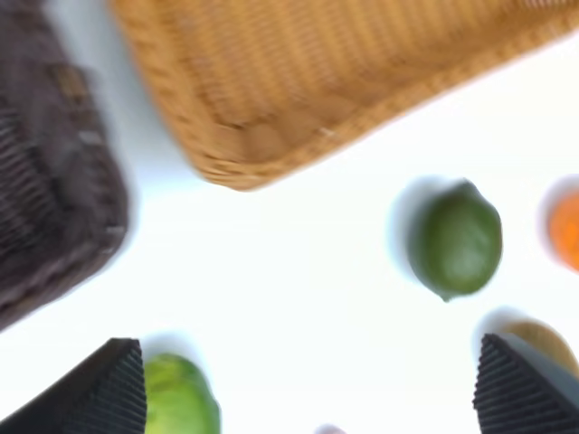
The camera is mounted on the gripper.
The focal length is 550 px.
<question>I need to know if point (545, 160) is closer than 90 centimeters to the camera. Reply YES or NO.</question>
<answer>YES</answer>
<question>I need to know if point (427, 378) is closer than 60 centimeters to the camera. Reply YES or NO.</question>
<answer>YES</answer>
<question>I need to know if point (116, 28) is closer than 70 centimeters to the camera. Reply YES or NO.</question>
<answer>YES</answer>
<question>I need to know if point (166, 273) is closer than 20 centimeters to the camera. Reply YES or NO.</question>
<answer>NO</answer>
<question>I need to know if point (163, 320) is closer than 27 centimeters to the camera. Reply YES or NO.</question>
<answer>NO</answer>
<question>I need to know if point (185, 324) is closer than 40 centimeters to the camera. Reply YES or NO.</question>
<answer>YES</answer>
